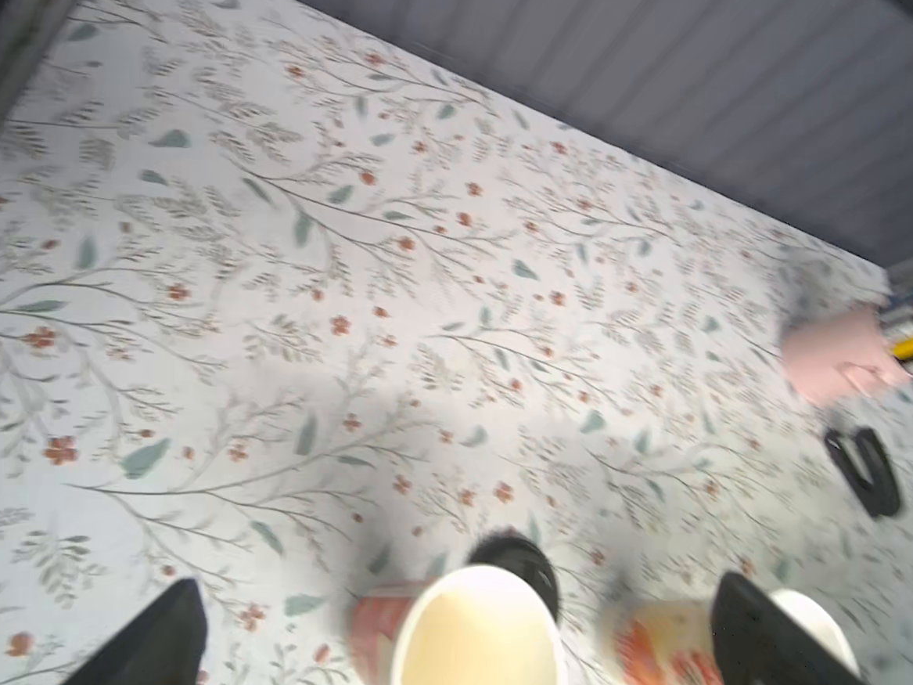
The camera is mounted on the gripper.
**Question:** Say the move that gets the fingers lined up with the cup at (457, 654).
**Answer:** Right: 3 mm, down: 199 mm.

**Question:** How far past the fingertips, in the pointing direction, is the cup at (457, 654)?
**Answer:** 112 mm.

